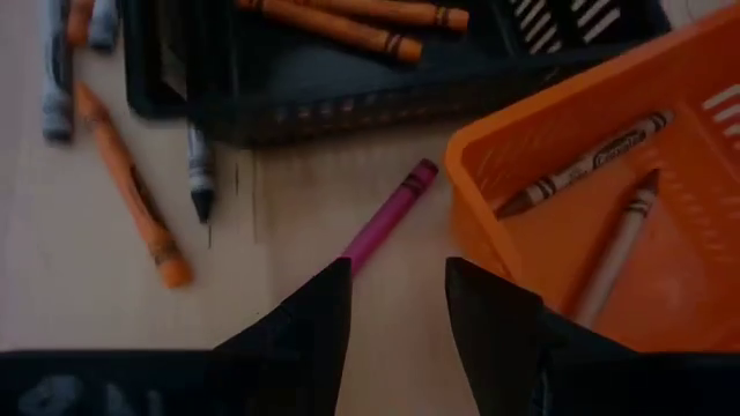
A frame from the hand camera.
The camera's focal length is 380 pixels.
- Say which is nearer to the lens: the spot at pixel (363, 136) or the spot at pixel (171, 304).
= spot at pixel (171, 304)
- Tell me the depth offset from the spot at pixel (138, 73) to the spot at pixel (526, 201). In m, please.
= 0.045
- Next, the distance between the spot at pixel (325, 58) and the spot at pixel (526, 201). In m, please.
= 0.102
